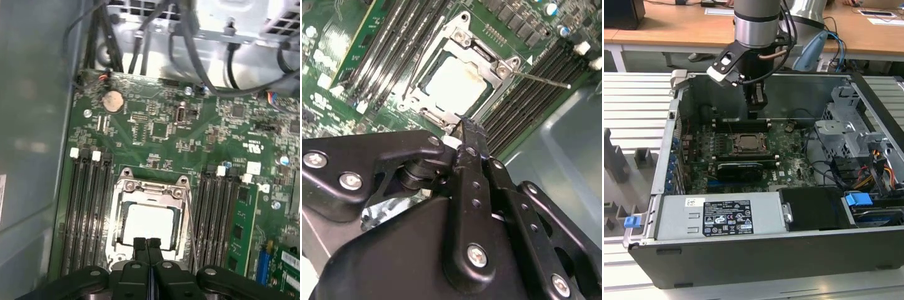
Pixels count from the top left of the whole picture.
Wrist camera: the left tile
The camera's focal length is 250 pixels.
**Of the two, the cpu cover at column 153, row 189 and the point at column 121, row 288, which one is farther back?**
The cpu cover at column 153, row 189, it's more distant.

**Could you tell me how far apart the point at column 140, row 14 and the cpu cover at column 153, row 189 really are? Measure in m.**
~0.174m

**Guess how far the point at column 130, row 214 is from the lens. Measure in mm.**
Roughly 232mm.

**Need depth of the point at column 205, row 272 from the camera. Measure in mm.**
The camera is 108mm from the point at column 205, row 272.

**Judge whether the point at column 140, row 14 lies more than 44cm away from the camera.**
Nope.

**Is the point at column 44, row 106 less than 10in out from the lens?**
Yep.

